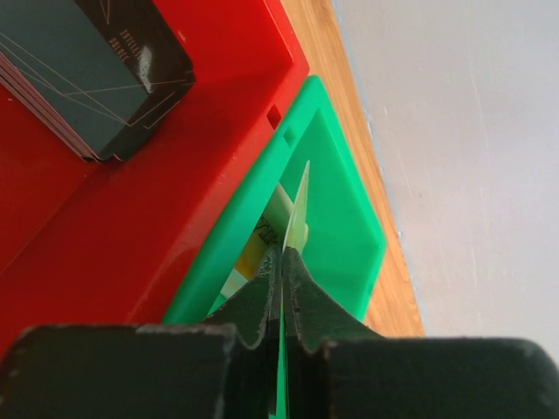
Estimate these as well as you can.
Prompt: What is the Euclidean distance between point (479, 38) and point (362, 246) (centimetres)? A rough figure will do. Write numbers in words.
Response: Twenty centimetres.

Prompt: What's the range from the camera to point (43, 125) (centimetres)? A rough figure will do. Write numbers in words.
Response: Fourteen centimetres.

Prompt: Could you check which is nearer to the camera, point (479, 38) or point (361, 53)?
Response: Point (479, 38).

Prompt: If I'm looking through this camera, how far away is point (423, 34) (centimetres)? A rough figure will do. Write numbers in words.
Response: Thirty-one centimetres.

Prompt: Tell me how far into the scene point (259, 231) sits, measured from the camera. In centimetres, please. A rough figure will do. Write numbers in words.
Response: Nineteen centimetres.

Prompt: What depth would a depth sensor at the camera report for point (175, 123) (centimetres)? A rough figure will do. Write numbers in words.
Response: Fifteen centimetres.

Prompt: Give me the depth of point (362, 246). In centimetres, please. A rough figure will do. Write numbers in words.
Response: Twenty-one centimetres.

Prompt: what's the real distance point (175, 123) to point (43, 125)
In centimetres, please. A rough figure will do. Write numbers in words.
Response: Five centimetres.

